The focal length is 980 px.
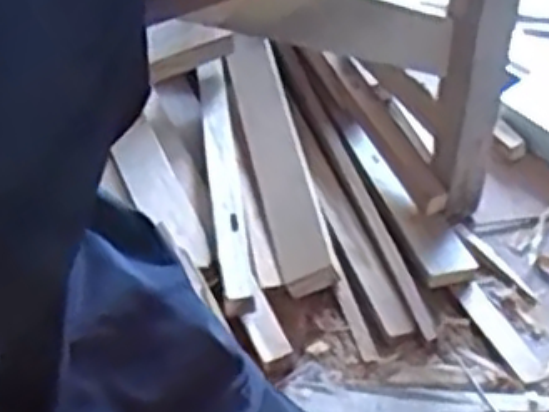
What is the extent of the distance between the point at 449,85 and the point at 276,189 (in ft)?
1.035

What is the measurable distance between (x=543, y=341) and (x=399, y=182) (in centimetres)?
31.2

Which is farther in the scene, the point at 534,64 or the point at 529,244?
the point at 534,64

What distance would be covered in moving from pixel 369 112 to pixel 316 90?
12.6cm

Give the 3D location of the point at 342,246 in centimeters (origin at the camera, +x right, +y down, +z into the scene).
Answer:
(9.8, 5.8, 140.8)

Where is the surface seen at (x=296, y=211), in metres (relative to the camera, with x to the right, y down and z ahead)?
(0.032, 0.008, 1.454)

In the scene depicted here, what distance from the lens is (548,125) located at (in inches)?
61.24

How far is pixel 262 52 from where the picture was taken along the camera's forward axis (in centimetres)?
164.3

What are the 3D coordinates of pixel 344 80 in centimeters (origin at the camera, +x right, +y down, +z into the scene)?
(10.9, -19.3, 152.7)

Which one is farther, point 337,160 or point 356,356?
point 337,160

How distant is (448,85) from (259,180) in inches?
12.92

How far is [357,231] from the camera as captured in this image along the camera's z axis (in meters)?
1.423

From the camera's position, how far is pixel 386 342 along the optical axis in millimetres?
1309

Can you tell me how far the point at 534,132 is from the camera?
156.3 cm

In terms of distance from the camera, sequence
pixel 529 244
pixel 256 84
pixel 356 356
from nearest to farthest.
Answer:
pixel 356 356, pixel 529 244, pixel 256 84

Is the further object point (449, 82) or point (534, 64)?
point (534, 64)

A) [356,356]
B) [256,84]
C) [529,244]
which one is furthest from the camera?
[256,84]

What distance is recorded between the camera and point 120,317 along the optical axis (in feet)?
1.396

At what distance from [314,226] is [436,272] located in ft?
0.637

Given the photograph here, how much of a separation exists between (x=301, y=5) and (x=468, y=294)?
1.668 ft

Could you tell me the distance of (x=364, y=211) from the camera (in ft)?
4.740

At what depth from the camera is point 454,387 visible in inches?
49.50

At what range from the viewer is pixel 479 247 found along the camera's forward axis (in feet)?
4.656
